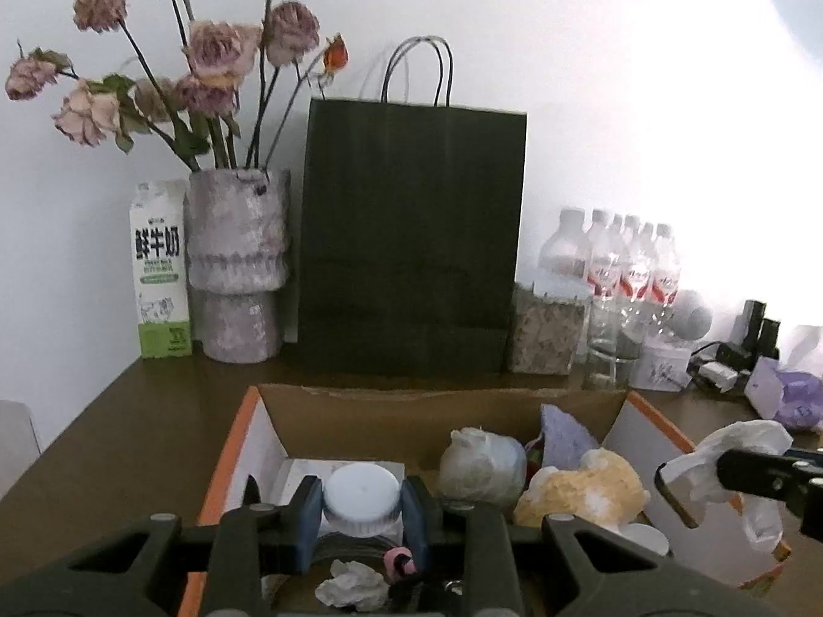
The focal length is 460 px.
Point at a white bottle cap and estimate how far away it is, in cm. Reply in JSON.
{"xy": [361, 505], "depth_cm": 13.1}
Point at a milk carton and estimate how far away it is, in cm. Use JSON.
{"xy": [157, 218], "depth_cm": 51.0}
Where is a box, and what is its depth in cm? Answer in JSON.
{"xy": [280, 422], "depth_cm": 36.1}
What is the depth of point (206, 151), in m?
0.463
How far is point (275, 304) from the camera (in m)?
0.575
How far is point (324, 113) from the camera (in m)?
0.460
